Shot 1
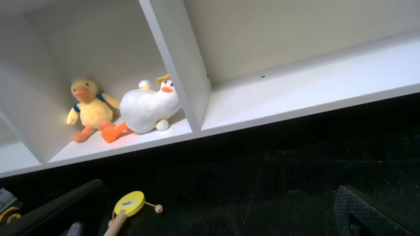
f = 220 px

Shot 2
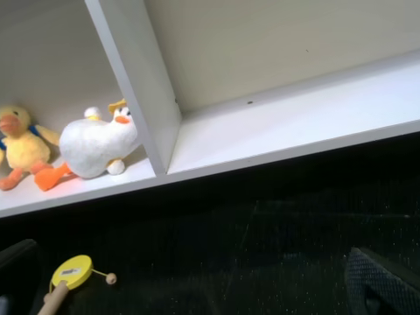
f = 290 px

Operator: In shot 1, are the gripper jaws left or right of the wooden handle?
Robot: Right.
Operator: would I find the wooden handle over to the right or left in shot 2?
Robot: Left.
